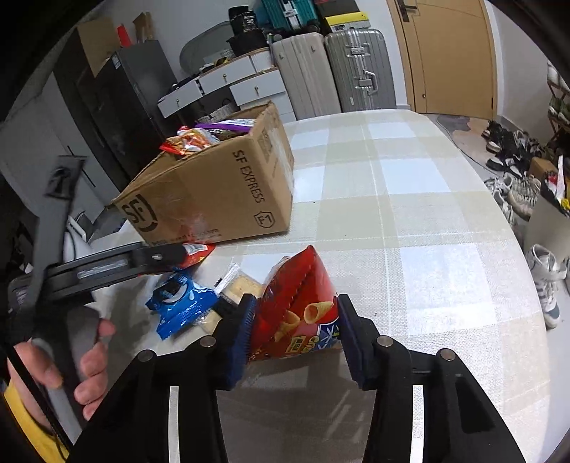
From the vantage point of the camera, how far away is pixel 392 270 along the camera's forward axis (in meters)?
0.18

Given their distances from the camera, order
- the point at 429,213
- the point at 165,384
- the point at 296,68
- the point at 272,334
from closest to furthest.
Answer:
the point at 165,384
the point at 272,334
the point at 429,213
the point at 296,68

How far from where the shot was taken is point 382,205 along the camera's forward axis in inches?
9.00

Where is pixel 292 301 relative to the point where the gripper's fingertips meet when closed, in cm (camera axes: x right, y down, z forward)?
(-0.2, -1.1, -2.5)

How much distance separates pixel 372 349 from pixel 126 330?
31.1 centimetres

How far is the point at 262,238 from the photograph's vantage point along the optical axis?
0.25 meters

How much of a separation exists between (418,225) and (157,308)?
0.28 m

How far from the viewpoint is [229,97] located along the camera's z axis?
137.8 centimetres

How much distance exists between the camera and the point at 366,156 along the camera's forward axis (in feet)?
0.99

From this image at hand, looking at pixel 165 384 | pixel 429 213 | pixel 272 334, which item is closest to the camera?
pixel 165 384

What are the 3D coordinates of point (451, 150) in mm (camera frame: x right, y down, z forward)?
(253, -156, 261)

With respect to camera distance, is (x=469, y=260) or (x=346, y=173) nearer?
(x=469, y=260)

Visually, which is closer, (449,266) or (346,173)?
(449,266)

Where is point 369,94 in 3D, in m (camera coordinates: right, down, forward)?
(0.482, -0.979, 1.095)

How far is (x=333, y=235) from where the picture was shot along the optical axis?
0.22m

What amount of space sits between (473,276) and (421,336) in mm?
75

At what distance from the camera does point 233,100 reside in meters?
1.40

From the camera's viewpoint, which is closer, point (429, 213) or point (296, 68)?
point (429, 213)

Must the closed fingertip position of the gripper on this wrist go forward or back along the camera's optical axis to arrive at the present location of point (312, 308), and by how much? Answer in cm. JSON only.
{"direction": "back", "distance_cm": 2.6}

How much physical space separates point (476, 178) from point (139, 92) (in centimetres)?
221.7

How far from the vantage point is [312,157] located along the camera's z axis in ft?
1.11

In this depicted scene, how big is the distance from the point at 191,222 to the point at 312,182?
0.17 m

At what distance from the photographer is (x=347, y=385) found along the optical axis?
0.13m

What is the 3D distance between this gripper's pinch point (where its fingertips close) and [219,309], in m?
0.09

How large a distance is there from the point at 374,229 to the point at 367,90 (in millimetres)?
1360

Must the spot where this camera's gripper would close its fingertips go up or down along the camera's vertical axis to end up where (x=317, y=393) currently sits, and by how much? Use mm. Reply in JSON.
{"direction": "down", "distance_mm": 68}

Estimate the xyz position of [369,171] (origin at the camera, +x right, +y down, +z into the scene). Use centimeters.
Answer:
(10.3, -10.4, 27.4)
